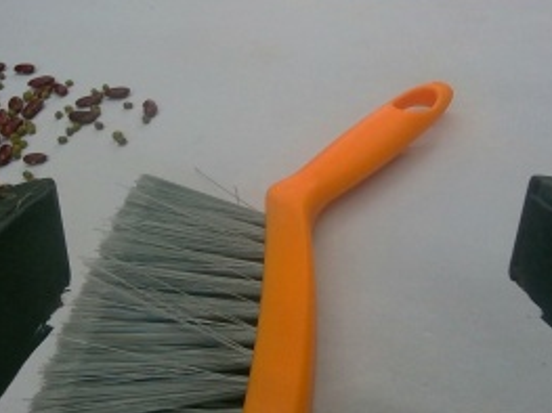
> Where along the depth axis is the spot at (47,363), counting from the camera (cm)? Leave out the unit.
13.9
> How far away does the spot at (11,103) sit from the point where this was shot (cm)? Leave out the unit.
27.4
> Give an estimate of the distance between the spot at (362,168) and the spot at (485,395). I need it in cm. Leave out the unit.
9.4
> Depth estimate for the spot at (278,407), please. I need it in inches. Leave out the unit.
4.1
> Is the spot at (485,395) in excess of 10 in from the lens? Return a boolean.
False
